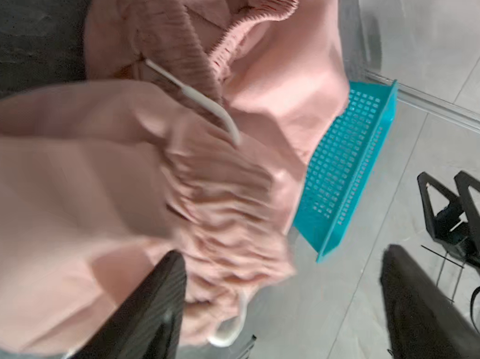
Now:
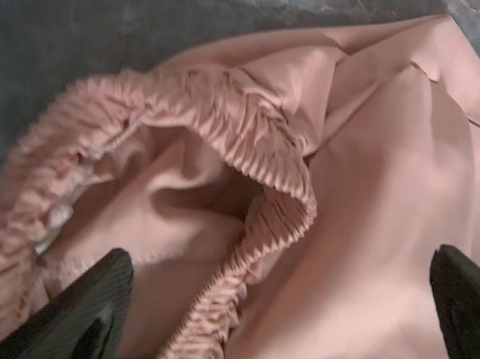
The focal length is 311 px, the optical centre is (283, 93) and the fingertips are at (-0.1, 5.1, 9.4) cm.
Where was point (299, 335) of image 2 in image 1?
[273, 79]
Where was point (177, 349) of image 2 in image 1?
[217, 53]
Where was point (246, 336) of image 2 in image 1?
[237, 80]
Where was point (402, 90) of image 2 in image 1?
out of view
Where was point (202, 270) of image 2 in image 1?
[214, 33]
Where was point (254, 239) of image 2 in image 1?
[258, 10]
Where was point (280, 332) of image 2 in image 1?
[262, 77]
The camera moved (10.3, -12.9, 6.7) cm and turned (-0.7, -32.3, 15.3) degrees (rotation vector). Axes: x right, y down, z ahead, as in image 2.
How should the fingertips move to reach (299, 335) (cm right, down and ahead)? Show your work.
In image 1: (273, 79)
Lens distortion: small
Without the rotation = (273, 79) rotated by (0.7, 32.3, -15.3) degrees = (459, 50)
Disparity in y = 50 - 335 = -285 px
Pixels from centre = 50 - 93 = -43 px
Depth = (focal length * move down - pixels from centre * move ahead) / disparity = (311 * (-12.9) - (-43) * 6.7) / (-285) = (-4011.9 - (-288.1)) / (-285) = -3723.8 / (-285) = 13.1 cm
Right of the camera: about 0.7 cm
Down from the camera: about 9.6 cm
From the fingertips = (right, down, depth) - fingertips = (0.7, 9.6, 13.1) - (-0.1, 5.1, 9.4) = (0.8, 4.5, 3.7) cm
Is that point where the fingertips would close? no
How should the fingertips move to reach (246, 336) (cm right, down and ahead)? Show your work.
In image 1: (237, 80)
Lens distortion: small
Without the rotation = (237, 80) rotated by (0.7, 32.3, -15.3) degrees = (416, 63)
Disparity in y = 63 - 336 = -273 px
Pixels from centre = 63 - 93 = -30 px
Depth = (focal length * move down - pixels from centre * move ahead) / disparity = (311 * (-12.9) - (-30) * 6.7) / (-273) = (-4011.9 - (-201)) / (-273) = -3810.9 / (-273) = 14.0 cm
Right of the camera: about -1.7 cm
Down from the camera: about 10.3 cm
From the fingertips = (right, down, depth) - fingertips = (-1.7, 10.3, 14.0) - (-0.1, 5.1, 9.4) = (-1.6, 5.2, 4.6) cm
Is that point where the fingertips would close? no
